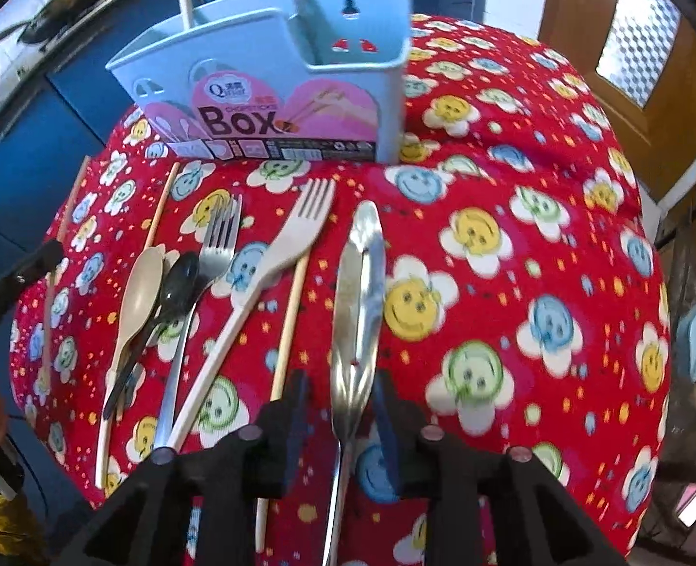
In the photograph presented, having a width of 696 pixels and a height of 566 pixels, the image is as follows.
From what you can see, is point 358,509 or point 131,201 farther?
point 131,201

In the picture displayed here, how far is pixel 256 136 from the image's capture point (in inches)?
6.58

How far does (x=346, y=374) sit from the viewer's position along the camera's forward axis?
11.7cm

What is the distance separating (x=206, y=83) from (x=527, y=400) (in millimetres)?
230

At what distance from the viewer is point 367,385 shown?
0.380ft

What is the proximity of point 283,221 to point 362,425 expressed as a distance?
11.5 cm

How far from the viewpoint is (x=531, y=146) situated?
0.565 ft

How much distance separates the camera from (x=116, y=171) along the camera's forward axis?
0.219 meters

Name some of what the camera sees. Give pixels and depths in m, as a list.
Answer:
- steel knife (358, 295): 0.129 m
- steel fork (212, 266): 0.158 m
- wooden chopstick (289, 324): 0.136 m
- beige spoon (140, 285): 0.151 m
- cream plastic fork (278, 256): 0.148 m
- black spoon (173, 295): 0.143 m

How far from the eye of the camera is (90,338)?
6.07 inches

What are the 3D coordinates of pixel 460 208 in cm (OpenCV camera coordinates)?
(6.1, -4.1, 15.0)

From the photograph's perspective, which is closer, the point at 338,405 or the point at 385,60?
the point at 338,405

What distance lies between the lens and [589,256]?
13.2 centimetres

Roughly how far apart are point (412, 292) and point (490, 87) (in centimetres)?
20.5

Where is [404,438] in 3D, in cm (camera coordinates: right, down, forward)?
(1.7, 4.5, 7.6)

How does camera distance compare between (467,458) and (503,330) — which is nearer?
(467,458)

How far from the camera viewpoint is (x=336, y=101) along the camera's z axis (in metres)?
0.135

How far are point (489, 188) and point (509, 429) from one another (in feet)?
0.419
